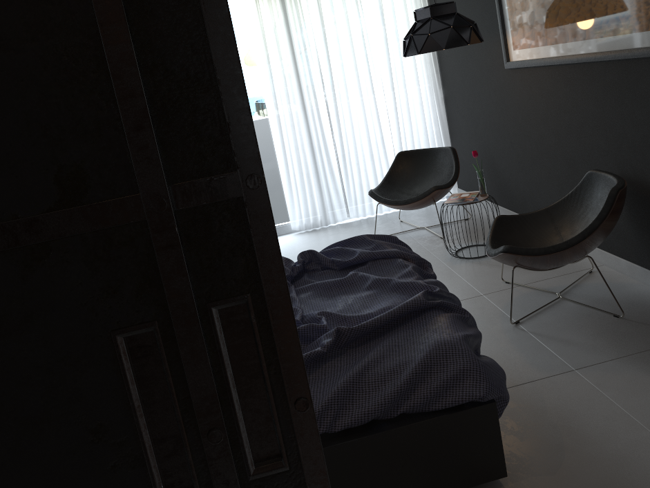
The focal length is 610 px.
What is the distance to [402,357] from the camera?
7.54ft

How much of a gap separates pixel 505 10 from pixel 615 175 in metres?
1.71

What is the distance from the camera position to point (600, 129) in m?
3.68

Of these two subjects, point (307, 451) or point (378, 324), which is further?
point (378, 324)

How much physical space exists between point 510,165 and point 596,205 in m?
1.54

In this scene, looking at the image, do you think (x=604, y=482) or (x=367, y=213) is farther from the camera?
(x=367, y=213)

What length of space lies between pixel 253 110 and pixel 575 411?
4460mm

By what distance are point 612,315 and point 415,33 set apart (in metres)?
2.25

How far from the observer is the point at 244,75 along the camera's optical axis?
6058 millimetres

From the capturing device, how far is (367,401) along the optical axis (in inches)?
86.8

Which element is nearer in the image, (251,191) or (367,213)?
(251,191)

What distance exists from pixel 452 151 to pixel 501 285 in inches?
73.8

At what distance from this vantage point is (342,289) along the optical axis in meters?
2.99

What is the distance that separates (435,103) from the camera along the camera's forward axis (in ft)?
20.7

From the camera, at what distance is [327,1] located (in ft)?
19.3

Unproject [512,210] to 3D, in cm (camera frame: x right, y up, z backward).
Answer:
(163, 29, -528)

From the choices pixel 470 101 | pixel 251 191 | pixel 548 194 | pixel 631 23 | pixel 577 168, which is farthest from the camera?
pixel 470 101

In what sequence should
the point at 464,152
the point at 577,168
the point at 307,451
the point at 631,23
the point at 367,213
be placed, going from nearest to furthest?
1. the point at 307,451
2. the point at 631,23
3. the point at 577,168
4. the point at 464,152
5. the point at 367,213

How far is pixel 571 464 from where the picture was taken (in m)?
2.33

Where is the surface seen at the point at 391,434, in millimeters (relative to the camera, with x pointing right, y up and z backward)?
(229, -652, -2174)

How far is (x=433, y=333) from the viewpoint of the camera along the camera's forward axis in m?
2.37

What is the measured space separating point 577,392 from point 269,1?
4572 mm

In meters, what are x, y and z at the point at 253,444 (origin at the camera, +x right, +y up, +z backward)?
(-0.11, -0.30, -0.94)
